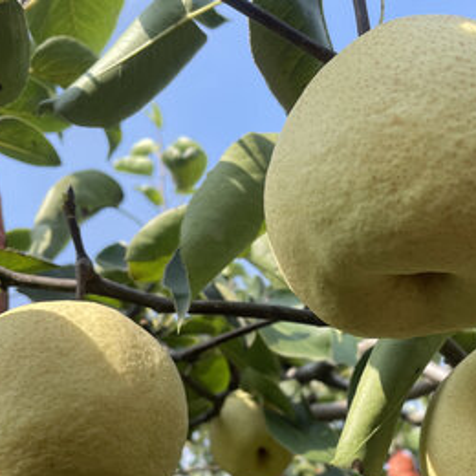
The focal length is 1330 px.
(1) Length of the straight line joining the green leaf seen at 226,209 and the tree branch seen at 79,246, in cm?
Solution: 5.7 cm
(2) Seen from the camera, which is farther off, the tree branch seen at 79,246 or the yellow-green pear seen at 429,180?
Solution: The tree branch
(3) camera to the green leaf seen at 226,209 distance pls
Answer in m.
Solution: 0.503 m
